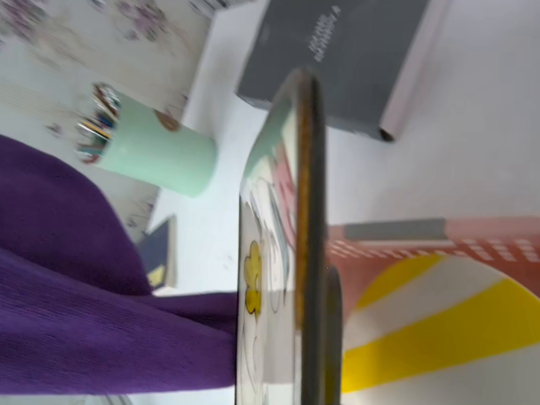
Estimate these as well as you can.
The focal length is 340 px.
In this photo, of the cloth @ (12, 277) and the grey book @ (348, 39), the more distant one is the grey book.
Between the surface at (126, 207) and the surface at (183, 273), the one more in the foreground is the surface at (183, 273).
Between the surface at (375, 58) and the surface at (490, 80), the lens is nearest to the surface at (490, 80).
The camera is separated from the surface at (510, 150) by 26.3 cm.
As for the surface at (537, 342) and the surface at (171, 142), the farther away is the surface at (171, 142).
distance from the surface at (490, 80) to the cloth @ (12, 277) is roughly 36.4 cm
